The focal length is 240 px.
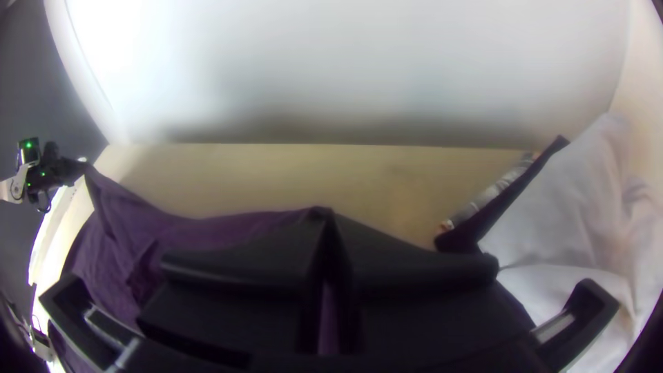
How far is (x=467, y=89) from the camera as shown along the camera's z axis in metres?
0.385

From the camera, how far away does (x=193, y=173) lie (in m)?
0.319

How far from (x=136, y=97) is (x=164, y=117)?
0.151 m

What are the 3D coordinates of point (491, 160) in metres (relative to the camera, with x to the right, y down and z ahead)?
(0.189, 0.003, 0.236)

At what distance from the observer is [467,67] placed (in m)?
0.354

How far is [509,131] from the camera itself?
420 millimetres

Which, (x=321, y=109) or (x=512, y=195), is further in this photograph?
(x=321, y=109)

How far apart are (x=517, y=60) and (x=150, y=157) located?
2.420ft

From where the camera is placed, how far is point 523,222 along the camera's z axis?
9.8 cm

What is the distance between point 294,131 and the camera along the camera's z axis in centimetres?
56.9

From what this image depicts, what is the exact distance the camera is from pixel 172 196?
29.4 cm

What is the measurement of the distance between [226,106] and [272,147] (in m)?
0.318

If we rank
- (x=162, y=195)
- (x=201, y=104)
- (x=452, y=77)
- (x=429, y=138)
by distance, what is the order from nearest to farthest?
(x=162, y=195) → (x=452, y=77) → (x=429, y=138) → (x=201, y=104)

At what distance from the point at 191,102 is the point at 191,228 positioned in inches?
18.44

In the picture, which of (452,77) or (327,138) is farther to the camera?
(327,138)

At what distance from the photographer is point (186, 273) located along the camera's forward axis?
0.035 meters

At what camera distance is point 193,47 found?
437 millimetres

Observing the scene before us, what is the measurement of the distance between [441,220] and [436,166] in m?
0.069

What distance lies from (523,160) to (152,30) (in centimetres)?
78.6

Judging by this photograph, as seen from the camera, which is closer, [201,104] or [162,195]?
[162,195]

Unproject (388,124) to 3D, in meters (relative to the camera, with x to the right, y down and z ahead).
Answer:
(0.119, -0.071, 0.491)

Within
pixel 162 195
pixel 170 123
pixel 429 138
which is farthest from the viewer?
pixel 170 123

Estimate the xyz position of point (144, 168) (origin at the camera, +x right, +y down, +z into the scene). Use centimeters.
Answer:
(-37.3, 2.1, 36.3)
